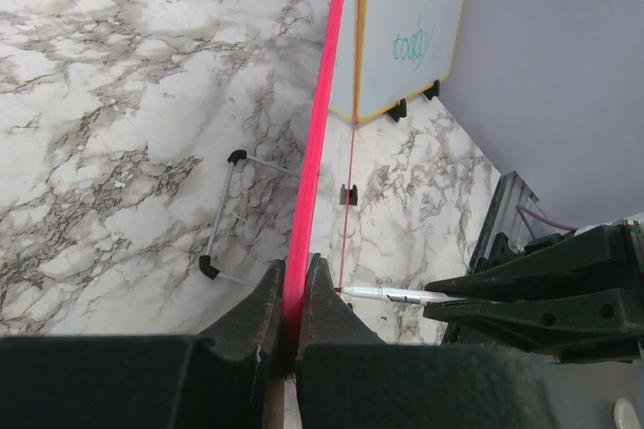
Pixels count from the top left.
- gripper approach offset of the marker: 0.05 m
- camera range to the pink strip: 0.14 m
- the marker side relative to gripper (left/right): Right
